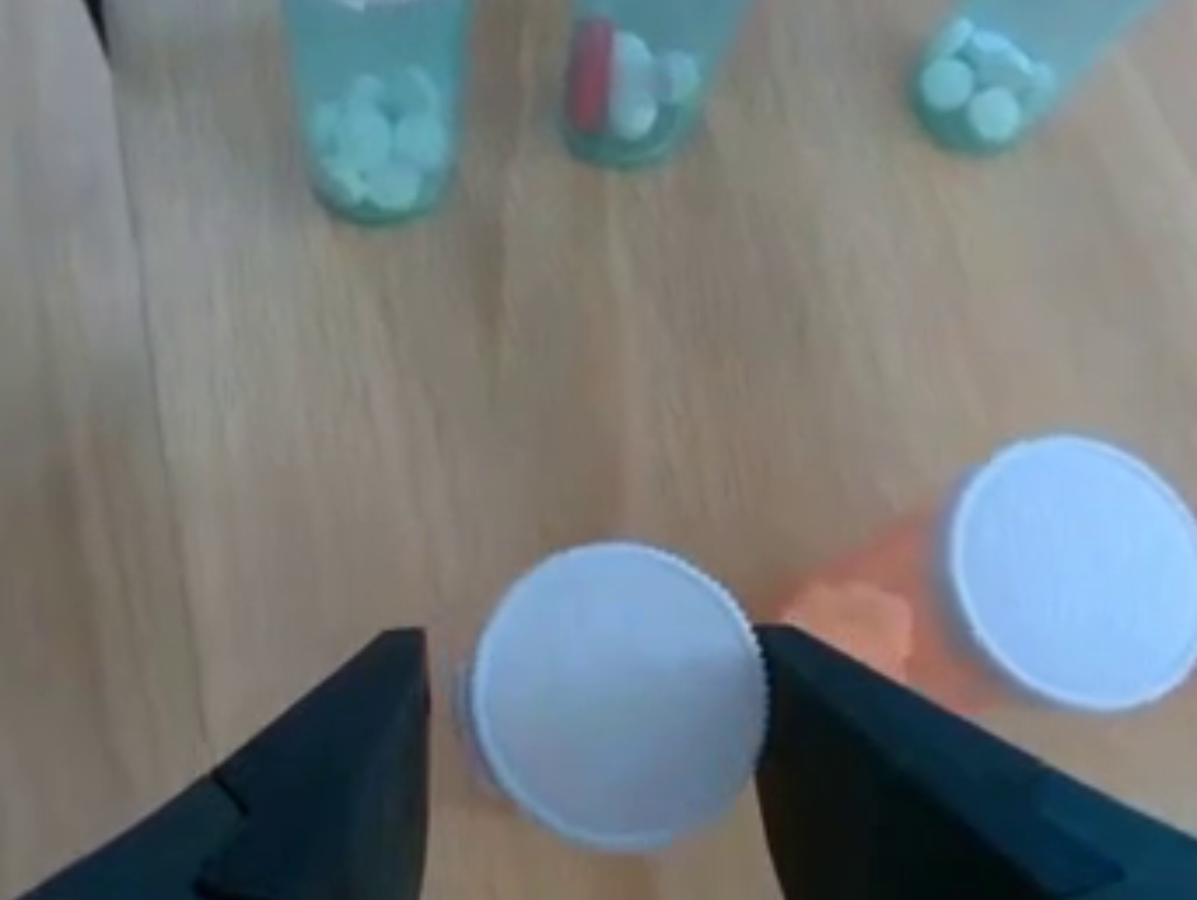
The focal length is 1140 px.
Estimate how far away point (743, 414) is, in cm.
17.3
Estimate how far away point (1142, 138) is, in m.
0.192
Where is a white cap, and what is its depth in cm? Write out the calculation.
Location: (621, 698)
Endpoints: (484, 629), (753, 763)
Apparent size = √((753 - 484)² + (763 - 629)²) = 301 px
Actual size ≈ 2.6 cm
Depth = focal length · actual size / apparent size = 1140 · 2.6 / 301 = 9.8 cm
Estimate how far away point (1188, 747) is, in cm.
16.5
